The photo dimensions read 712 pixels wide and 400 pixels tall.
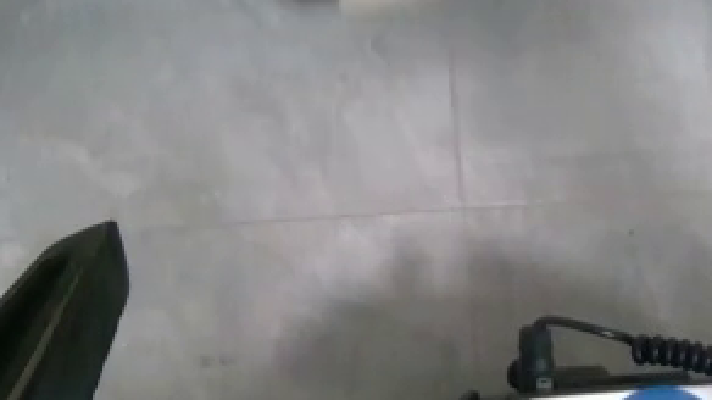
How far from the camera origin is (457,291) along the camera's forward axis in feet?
2.529

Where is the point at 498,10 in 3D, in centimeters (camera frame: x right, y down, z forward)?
(14.2, -18.7, 81.6)

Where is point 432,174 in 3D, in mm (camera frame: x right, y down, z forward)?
(75, -24, 790)

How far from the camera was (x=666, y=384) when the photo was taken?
51.9 cm

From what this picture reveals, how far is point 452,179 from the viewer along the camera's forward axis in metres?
0.790

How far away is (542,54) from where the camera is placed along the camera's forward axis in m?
0.813

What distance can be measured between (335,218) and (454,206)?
11.8cm

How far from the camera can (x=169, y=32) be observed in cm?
79.9

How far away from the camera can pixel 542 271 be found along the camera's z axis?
778 millimetres

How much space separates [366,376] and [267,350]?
9.9cm

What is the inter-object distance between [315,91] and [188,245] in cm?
19.4

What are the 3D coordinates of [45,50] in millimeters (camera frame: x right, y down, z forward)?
(-301, -143, 791)

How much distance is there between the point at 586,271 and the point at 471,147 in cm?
16.7

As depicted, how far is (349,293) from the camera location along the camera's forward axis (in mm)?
766

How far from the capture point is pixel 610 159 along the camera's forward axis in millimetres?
803

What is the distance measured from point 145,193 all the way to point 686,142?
54.1 cm

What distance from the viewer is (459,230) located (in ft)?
2.566

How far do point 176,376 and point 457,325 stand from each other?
0.273m
